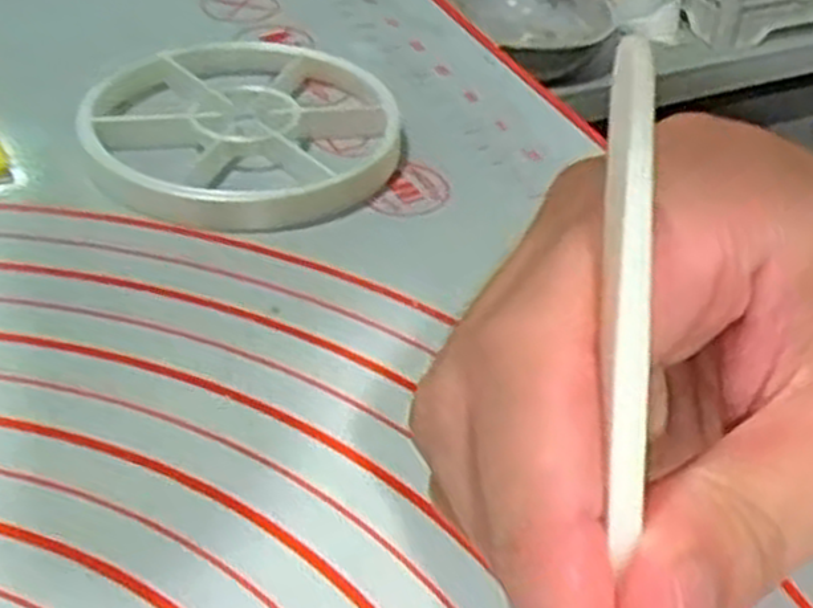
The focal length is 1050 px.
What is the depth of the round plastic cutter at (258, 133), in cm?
31.3
